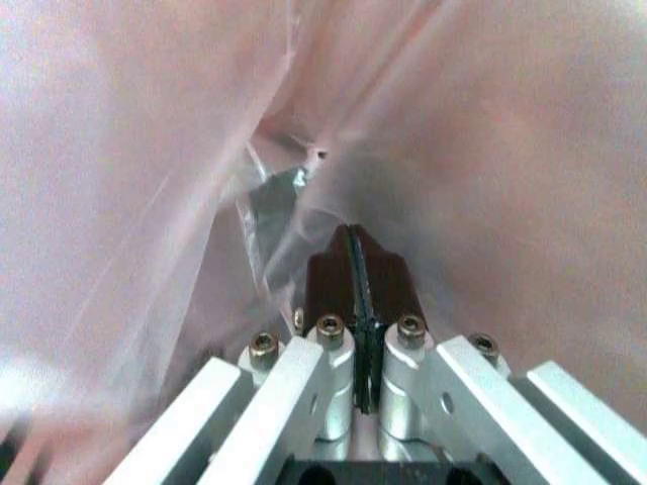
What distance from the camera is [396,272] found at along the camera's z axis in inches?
4.40

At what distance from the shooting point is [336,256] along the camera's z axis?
118mm

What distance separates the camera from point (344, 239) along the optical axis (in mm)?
127
